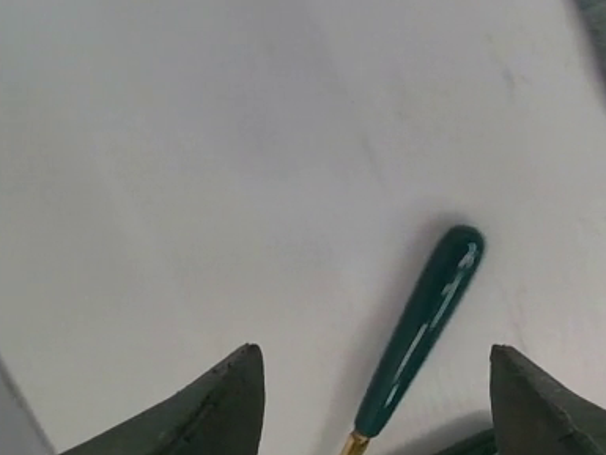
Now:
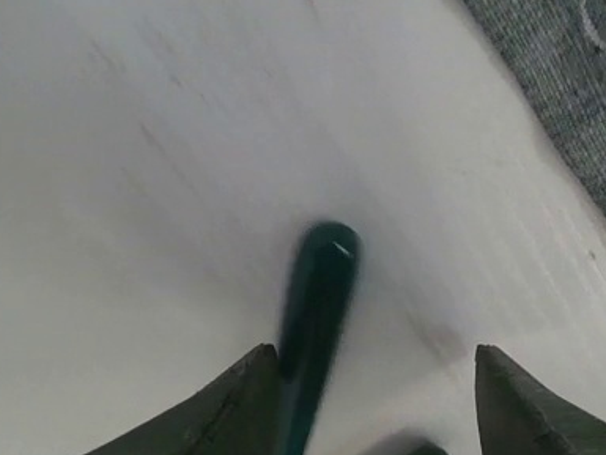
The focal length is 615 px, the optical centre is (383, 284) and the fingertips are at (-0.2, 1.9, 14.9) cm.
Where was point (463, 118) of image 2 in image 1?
[593, 182]
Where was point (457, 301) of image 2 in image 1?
[551, 314]
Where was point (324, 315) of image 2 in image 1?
[446, 296]
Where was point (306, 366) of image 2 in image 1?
[420, 335]
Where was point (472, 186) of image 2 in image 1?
[586, 230]
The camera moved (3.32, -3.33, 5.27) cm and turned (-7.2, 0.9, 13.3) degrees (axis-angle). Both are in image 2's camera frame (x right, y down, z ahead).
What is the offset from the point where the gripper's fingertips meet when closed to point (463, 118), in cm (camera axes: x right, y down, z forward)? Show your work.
Same point in image 1: (593, 182)
Lens distortion: small
With the camera's turn undone = (593, 182) rotated by (7.2, -0.9, -13.3) degrees = (550, 55)
Disparity in x = 550 − 463 = 87 px
Pixels from centre = 550 − 383 = 167 px
Depth = (focal length × move right − pixels from centre × move ahead) ÷ disparity = (615 × 3.32 − 167 × 5.27) ÷ 87 = (2041.8 − 880.09) ÷ 87 = 1161.71 ÷ 87 = 13.4 cm
Right of the camera = (x − centre x) × depth ÷ focal length = (463 − 383) × 13.4 ÷ 615 = 1.7 cm
Down from the camera = (y − centre y) × depth ÷ focal length = (118 − 284) × 13.4 ÷ 615 = -3.6 cm
Offset = (right, down, depth) − fingertips = (1.7, -3.6, 13.4) − (-0.2, 1.9, 14.9) = (1.9, -5.5, -1.5) cm
Between the fingers? no
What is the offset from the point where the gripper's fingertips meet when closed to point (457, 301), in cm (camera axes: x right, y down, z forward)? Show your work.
Same point in image 1: (551, 314)
Lens distortion: small
With the camera's turn undone = (551, 314) rotated by (7.2, -0.9, -13.3) degrees = (535, 199)
Disparity in y = 199 − 301 = -102 px
Pixels from centre = 199 − 284 = -85 px
Depth = (focal length × move down − pixels from centre × move ahead) ÷ disparity = (615 × (-3.33) − (-85) × 5.27) ÷ (-102) = (-2047.95 − (-447.95)) ÷ (-102) = -1600 ÷ (-102) = 15.7 cm
Right of the camera = (x − centre x) × depth ÷ focal length = (457 − 383) × 15.7 ÷ 615 = 1.9 cm
Down from the camera = (y − centre y) × depth ÷ focal length = (301 − 284) × 15.7 ÷ 615 = 0.4 cm
Offset = (right, down, depth) − fingertips = (1.9, 0.4, 15.7) − (-0.2, 1.9, 14.9) = (2.1, -1.5, 0.8) cm
Between the fingers? no
